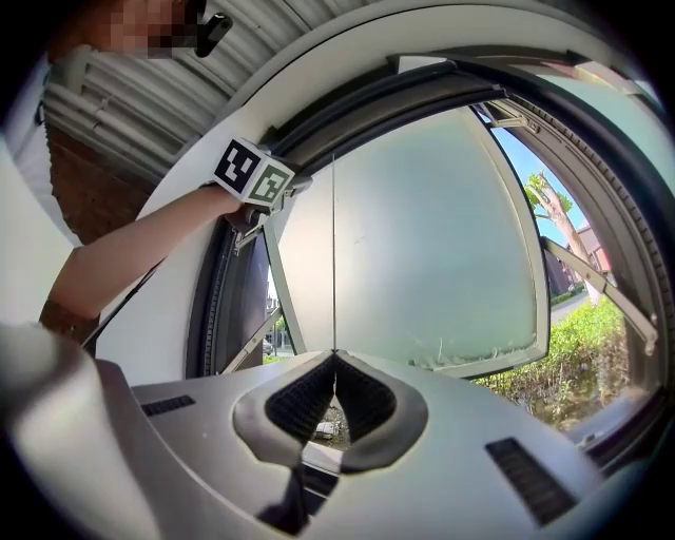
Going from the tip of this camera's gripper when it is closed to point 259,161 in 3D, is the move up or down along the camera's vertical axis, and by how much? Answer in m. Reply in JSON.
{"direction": "up", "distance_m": 0.177}

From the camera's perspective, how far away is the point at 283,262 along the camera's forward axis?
0.593 m

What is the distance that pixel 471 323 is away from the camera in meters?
0.330

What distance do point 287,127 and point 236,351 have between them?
131.9 cm

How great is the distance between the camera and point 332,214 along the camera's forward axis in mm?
486

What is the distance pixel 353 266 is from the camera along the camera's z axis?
46.8cm

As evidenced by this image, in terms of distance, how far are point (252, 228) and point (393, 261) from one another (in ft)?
1.132

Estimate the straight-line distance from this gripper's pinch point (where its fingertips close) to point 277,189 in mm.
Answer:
212

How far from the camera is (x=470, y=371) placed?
30.1cm

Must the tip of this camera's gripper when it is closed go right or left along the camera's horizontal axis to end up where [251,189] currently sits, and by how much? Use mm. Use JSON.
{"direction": "left", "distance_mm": 96}

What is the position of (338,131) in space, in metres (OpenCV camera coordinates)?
(0.002, -0.428, 0.391)

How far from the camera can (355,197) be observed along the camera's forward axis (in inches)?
17.73

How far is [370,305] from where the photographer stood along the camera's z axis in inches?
17.77

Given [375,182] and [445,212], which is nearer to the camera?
[445,212]

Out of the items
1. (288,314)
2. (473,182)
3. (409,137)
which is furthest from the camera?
(288,314)

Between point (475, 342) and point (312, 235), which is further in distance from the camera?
point (312, 235)

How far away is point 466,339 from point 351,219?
1.527ft

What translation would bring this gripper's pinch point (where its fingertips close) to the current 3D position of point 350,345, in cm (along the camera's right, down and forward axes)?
(4.9, 18.3, 38.0)

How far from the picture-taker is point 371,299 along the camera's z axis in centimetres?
44.9

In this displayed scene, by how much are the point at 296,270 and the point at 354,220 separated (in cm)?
26.8

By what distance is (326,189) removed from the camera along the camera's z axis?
0.492 metres

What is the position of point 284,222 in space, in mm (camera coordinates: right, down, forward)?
(-204, -193, 579)

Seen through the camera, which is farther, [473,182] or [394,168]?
[394,168]

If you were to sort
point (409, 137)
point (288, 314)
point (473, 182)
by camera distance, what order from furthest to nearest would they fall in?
point (288, 314)
point (409, 137)
point (473, 182)

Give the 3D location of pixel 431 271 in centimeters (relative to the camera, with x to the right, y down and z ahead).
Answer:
(24.2, -0.2, 37.4)

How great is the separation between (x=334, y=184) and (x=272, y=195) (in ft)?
1.101

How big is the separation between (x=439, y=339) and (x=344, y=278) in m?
0.321
